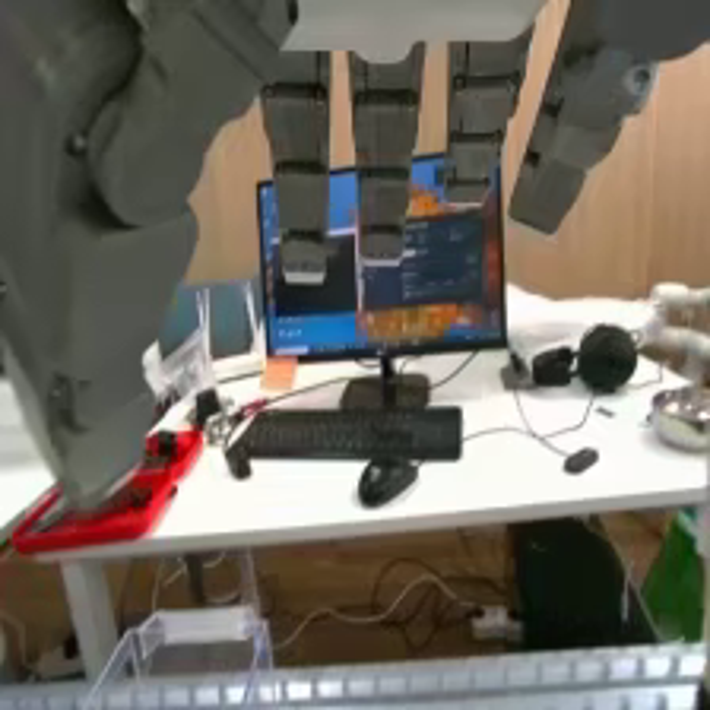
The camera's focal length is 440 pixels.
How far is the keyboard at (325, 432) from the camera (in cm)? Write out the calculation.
Actual span ≈ 42.7 cm
Edge pixels: (245, 432), (461, 432)
Apparent span = 461 − 245 = 216 px
Distance from the camera = focal length × actual span ÷ apparent span = 440 × 42.7 ÷ 216 = 87.0 cm
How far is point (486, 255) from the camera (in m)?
0.915
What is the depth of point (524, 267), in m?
2.350
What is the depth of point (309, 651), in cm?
140.7
